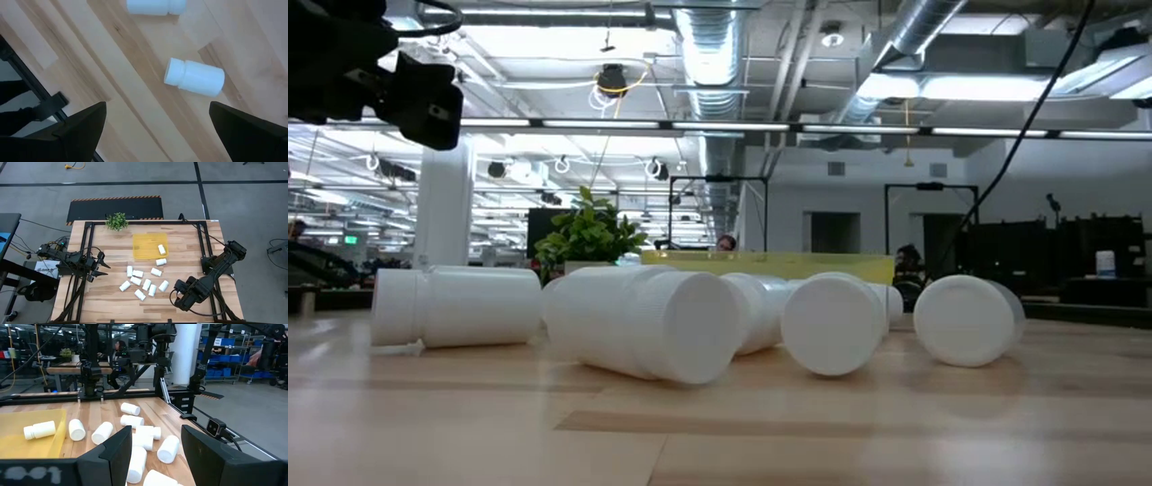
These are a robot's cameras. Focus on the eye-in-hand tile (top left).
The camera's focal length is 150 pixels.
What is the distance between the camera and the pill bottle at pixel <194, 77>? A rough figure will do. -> approximately 180 millimetres
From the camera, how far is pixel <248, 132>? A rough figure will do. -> approximately 70 millimetres
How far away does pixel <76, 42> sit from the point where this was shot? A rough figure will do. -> approximately 220 millimetres
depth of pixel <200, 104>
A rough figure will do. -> approximately 224 millimetres
